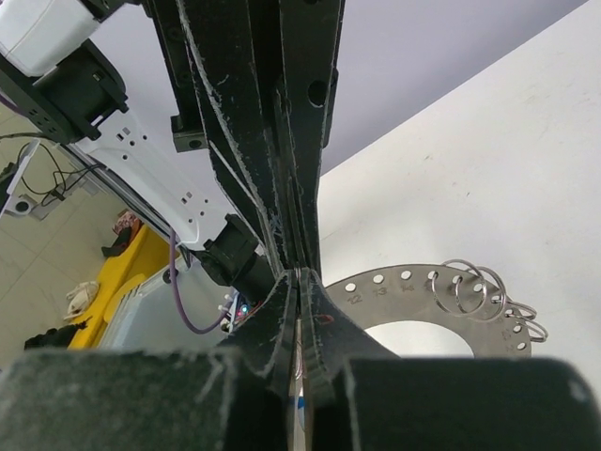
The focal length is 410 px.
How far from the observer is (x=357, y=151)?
0.84 meters

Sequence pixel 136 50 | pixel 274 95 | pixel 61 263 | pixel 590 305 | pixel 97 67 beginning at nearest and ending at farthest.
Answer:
pixel 274 95 → pixel 590 305 → pixel 97 67 → pixel 136 50 → pixel 61 263

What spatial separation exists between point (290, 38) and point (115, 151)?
396 mm

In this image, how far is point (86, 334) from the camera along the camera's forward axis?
7.652 feet

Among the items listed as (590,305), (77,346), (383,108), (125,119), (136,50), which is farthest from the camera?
(77,346)

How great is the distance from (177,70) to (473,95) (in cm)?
62.0

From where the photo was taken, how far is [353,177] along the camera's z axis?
731 millimetres

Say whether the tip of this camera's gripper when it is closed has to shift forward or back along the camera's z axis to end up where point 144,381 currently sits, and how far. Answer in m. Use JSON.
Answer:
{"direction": "back", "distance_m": 0.118}

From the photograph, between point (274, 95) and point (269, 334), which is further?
point (274, 95)

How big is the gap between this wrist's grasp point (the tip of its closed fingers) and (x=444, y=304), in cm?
6.4

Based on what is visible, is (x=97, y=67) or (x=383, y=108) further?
(x=383, y=108)

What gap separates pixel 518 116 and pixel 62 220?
3.31m

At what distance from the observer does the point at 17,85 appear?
1.265 feet

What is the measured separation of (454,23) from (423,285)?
67.7cm

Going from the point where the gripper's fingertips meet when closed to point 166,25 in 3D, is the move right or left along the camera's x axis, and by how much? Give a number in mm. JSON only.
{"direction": "left", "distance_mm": 48}

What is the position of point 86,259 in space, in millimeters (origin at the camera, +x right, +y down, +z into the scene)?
(-1636, 264, 3103)

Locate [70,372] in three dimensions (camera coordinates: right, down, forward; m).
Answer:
(-0.018, 0.012, 0.032)

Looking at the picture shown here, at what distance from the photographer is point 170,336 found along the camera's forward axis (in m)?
0.75

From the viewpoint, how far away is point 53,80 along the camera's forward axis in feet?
1.35

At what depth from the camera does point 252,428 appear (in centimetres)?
4.3

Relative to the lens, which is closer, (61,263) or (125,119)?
(125,119)

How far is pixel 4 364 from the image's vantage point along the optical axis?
229.0 cm

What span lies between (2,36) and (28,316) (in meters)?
2.72

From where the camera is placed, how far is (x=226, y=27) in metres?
0.13

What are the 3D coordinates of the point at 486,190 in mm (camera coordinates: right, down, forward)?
(228, -43, 492)

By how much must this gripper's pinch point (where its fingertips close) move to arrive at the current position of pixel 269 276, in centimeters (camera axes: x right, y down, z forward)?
(-4.7, 6.0, 48.0)
